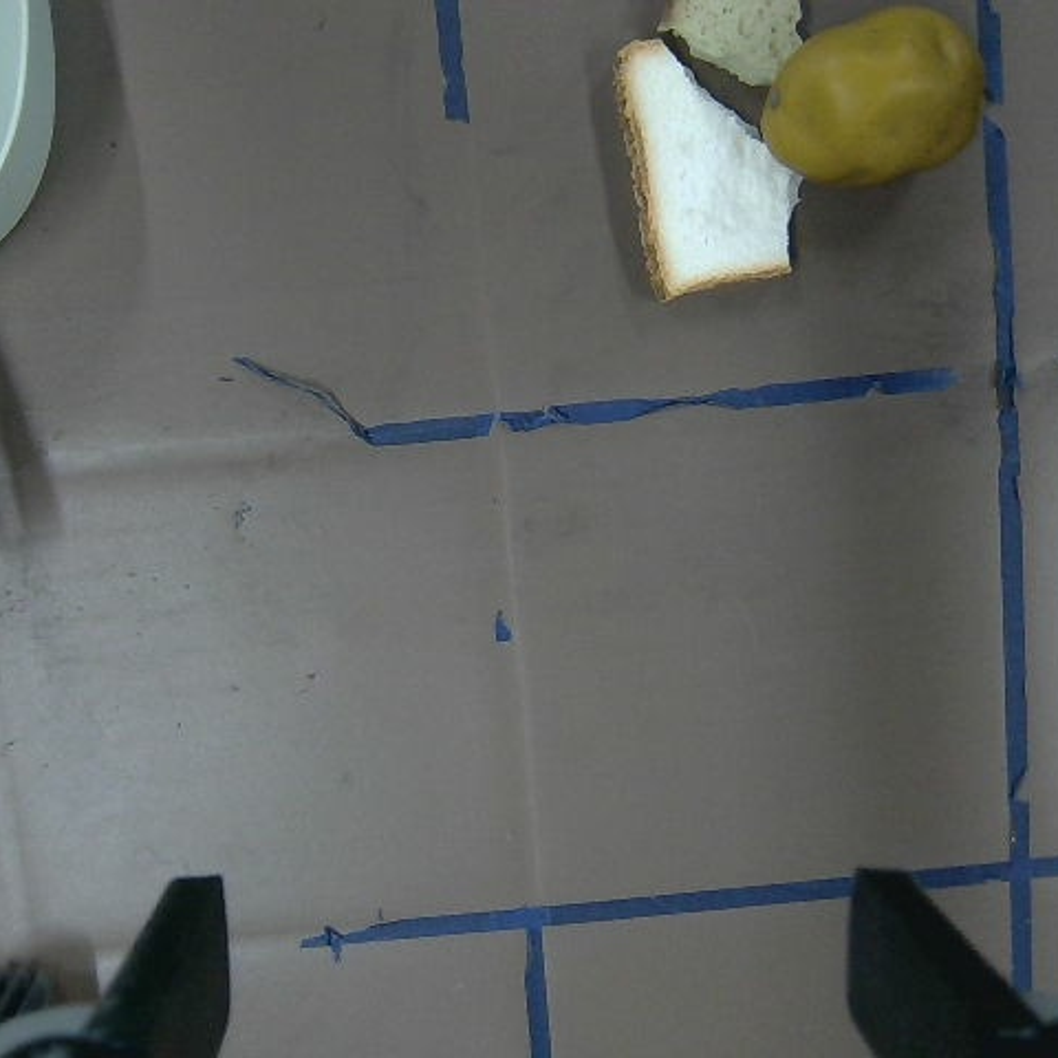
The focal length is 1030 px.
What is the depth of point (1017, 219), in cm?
46.0
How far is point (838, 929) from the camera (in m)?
0.499
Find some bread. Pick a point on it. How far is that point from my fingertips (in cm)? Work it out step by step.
Where the fingertips would meet: at (533, 898), depth ≈ 16.0 cm
Bread: at (715, 199), depth ≈ 44.2 cm
Ahead = object depth − fingertip depth = 44.2 − 16.0 = 28.2 cm
Right of the fingertips ≈ 9.9 cm
Down from the fingertips ≈ -20.0 cm
Distance = √(ahead² + right² + down²) = √(28.2² + 9.9² + (-20.0)²) = 36.0 cm
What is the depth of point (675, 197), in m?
0.442
